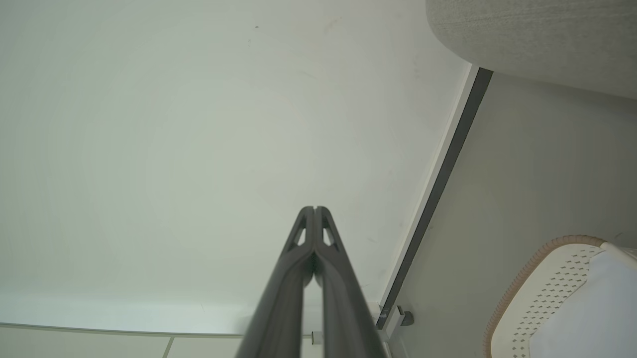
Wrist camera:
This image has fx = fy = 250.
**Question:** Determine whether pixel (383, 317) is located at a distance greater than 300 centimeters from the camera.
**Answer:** No.

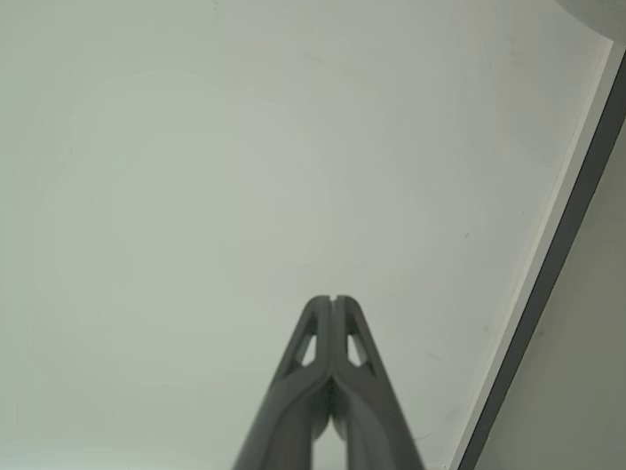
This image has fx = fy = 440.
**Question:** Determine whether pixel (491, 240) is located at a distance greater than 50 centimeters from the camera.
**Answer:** Yes.

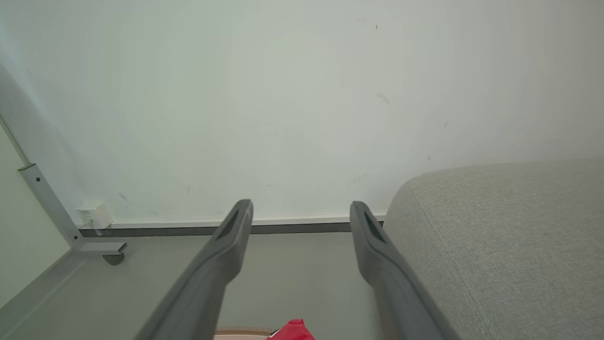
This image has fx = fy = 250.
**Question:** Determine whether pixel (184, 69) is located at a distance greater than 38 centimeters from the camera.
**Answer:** Yes.

